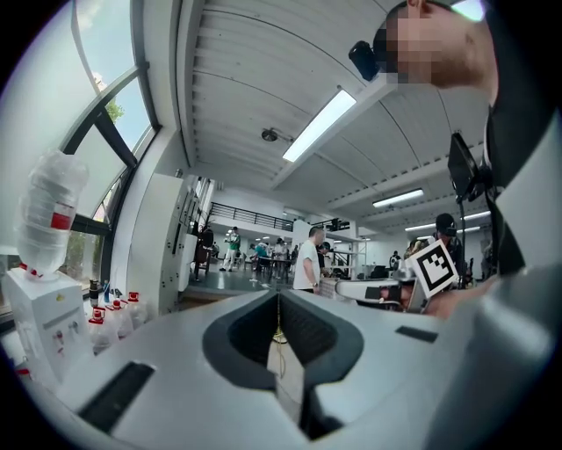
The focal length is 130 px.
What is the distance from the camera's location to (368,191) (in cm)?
276.6

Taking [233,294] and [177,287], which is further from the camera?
[233,294]

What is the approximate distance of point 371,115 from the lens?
1.171m

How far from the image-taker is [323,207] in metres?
3.844

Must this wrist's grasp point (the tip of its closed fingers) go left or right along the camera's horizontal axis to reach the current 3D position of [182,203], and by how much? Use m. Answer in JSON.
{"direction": "left", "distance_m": 1.261}

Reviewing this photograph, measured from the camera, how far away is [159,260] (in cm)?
107.9

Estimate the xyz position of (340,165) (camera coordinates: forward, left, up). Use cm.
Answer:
(219.6, -108.9, 109.4)

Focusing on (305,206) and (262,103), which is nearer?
(262,103)

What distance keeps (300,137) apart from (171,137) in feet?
5.527

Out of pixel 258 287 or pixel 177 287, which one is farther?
pixel 258 287

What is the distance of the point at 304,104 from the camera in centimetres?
123.8

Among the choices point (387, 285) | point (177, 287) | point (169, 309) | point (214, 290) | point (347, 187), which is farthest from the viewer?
point (347, 187)

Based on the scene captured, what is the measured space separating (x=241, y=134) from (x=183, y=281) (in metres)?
2.570

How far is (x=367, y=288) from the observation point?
186 millimetres

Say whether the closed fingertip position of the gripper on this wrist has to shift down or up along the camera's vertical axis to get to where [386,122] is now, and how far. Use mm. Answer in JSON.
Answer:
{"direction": "up", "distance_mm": 1385}

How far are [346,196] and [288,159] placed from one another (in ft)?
7.438

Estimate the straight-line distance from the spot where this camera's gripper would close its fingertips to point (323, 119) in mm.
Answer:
1566

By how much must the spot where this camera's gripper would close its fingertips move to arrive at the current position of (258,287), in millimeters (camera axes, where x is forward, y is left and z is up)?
(3042, 565, -1526)

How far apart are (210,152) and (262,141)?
1.107 meters

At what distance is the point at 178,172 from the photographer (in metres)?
1.321

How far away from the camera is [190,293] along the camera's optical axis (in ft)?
6.492

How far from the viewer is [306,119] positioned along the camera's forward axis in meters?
1.440

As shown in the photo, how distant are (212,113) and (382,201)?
3.620 meters

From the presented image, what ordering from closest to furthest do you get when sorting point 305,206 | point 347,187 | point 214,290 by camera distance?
point 214,290 < point 347,187 < point 305,206

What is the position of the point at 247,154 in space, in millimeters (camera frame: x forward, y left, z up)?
(2236, 615, 1309)

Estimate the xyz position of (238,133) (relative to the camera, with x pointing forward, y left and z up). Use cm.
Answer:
(176.5, 65.3, 142.7)

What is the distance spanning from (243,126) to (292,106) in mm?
763
